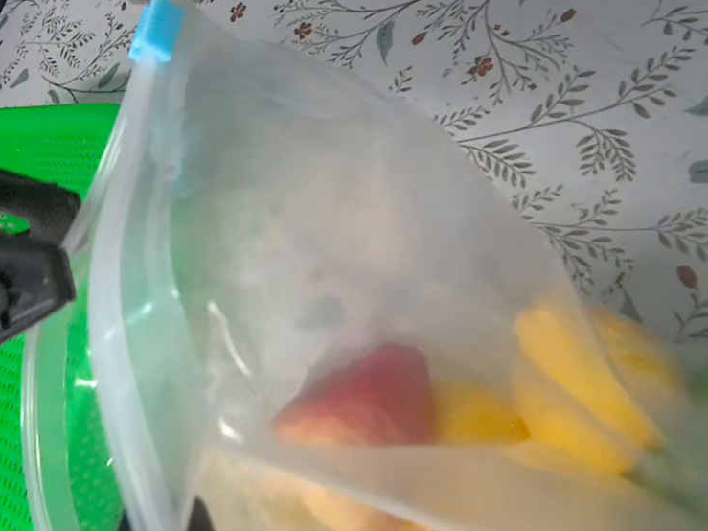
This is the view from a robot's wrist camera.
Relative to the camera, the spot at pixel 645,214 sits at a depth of 35.9 centimetres.
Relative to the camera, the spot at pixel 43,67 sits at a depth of 61.6 centimetres.
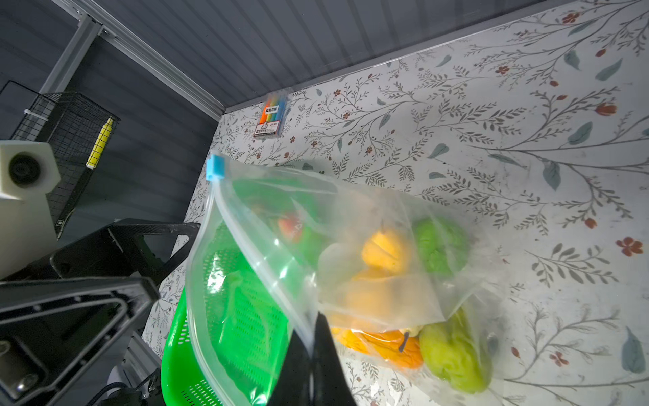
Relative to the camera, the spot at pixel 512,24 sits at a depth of 35.6 centimetres.
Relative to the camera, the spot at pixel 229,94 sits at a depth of 79.3 centimetres.
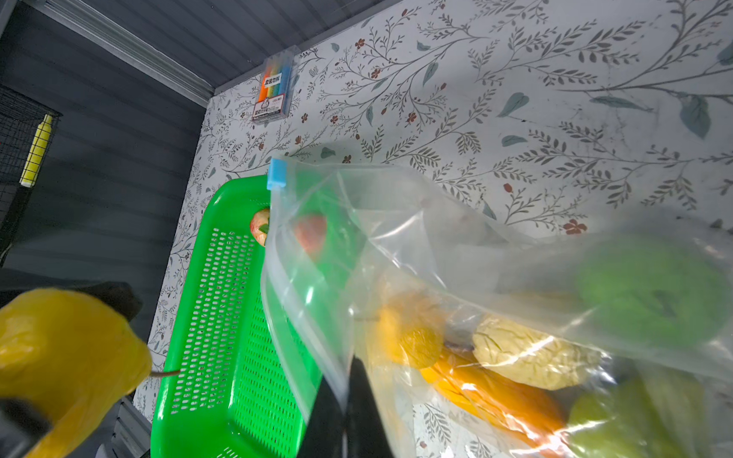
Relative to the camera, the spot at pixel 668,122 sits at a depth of 24.5 centimetres.
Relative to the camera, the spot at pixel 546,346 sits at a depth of 22.0 centimetres.
